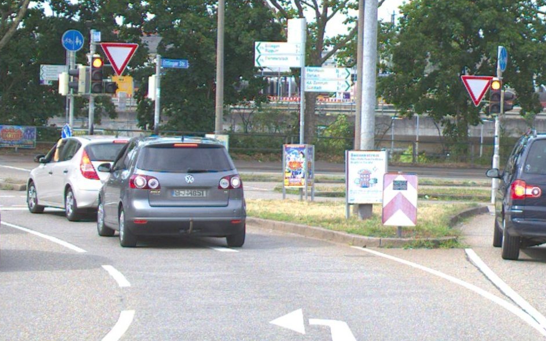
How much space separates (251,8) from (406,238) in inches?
1598

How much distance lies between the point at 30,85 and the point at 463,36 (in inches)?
634

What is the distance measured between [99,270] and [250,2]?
4672 centimetres

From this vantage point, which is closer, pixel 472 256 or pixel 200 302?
pixel 200 302

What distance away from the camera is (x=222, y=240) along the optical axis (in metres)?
28.3

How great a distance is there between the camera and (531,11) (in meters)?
71.8

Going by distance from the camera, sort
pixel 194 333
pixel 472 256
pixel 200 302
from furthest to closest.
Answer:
pixel 472 256, pixel 200 302, pixel 194 333

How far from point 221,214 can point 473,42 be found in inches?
2004

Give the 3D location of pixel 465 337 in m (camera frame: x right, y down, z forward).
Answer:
(1.52, 1.31, 15.61)

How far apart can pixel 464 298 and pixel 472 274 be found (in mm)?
3722

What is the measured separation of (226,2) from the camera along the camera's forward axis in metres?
71.9

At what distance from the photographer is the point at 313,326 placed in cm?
1620

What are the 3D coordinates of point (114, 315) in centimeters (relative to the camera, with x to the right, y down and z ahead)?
(-136, 123, 1703)

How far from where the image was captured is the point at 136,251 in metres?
25.5

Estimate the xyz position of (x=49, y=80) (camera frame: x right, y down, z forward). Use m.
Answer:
(-7.58, -3.03, 67.58)

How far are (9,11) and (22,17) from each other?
4.95 ft

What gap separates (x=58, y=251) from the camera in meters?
25.4

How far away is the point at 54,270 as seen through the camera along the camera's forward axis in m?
22.5

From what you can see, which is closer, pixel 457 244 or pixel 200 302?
pixel 200 302

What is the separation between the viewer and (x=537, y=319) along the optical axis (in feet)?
56.5

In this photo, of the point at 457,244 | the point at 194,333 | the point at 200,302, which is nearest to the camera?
the point at 194,333

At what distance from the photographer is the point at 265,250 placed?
26154 millimetres
